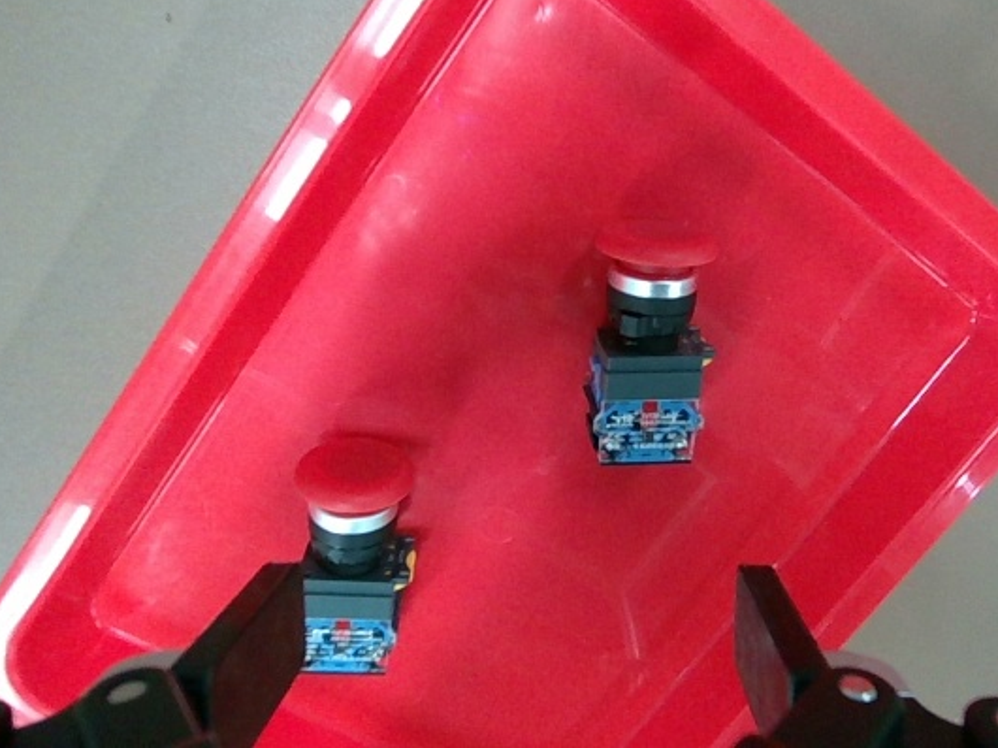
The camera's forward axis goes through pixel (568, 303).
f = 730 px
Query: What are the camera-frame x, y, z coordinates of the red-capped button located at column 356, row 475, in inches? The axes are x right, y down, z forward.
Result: (-2.7, 2.2, 9.3)
